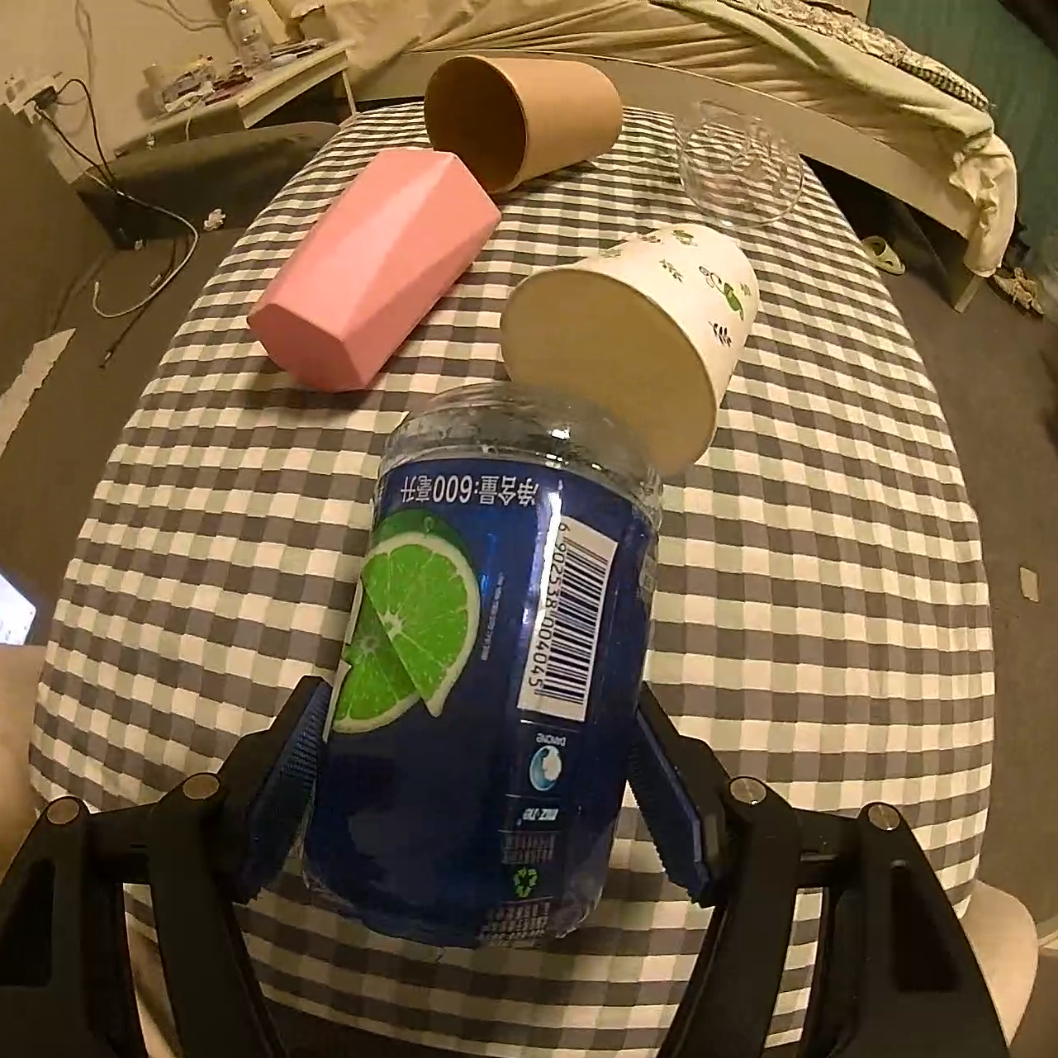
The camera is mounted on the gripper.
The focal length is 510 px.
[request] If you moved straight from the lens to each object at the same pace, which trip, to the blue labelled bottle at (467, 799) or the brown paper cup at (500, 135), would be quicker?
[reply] The blue labelled bottle
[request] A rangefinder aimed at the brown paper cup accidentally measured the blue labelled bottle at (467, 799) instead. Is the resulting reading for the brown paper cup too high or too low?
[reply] Too low
